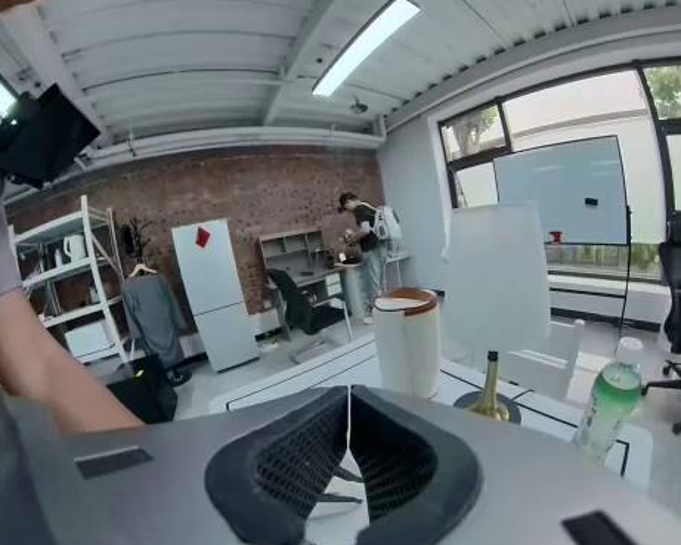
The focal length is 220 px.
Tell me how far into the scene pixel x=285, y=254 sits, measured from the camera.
~295 cm.
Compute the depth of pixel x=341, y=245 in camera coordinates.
~348 cm.
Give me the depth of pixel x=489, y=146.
~236 cm.
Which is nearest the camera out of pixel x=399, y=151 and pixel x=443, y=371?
Pixel x=443, y=371.
